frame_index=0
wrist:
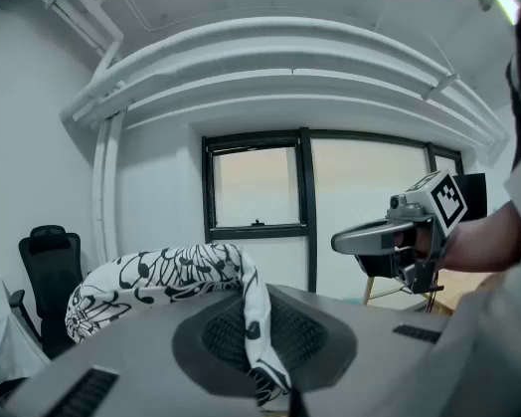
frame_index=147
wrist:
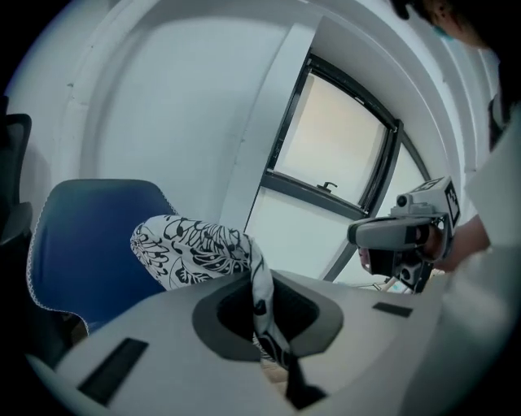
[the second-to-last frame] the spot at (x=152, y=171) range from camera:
1046 millimeters
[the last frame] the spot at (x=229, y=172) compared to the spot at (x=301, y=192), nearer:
The spot at (x=229, y=172)
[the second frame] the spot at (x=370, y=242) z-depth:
107 millimeters
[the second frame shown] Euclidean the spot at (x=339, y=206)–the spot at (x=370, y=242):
765 millimeters
